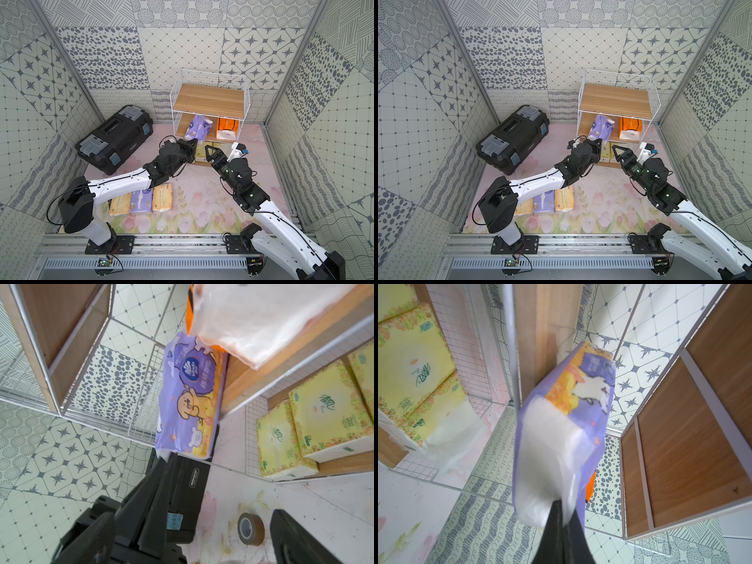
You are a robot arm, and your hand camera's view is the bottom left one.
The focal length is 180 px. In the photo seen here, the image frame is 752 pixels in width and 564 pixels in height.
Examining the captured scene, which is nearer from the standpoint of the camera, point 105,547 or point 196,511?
point 105,547

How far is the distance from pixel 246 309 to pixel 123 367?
0.62m

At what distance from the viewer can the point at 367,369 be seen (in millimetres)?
231

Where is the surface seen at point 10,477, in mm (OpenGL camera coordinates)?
(-613, -173, -647)

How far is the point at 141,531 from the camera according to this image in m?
0.15

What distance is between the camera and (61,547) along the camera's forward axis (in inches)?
5.43

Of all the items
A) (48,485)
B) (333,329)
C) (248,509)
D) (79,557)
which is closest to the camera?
(79,557)

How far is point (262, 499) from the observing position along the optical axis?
0.41 meters

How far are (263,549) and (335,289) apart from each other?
0.43 m

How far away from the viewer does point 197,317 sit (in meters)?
0.10

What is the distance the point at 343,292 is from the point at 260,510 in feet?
1.34

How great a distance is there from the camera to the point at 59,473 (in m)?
0.72

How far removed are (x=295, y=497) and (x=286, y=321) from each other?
339mm

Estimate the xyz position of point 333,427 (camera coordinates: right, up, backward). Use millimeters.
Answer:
(206, -5, -249)

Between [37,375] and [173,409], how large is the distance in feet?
0.44

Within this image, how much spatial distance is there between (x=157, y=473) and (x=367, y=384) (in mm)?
284

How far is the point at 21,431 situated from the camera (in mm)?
726

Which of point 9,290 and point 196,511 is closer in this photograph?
point 9,290

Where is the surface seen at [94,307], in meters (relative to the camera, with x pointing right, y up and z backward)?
(-0.120, 0.141, -0.231)

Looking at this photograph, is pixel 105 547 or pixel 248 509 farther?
pixel 248 509

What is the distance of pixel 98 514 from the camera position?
0.17 m

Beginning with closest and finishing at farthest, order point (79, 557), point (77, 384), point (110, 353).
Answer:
point (79, 557) < point (77, 384) < point (110, 353)

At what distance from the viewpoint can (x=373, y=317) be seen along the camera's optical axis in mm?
80
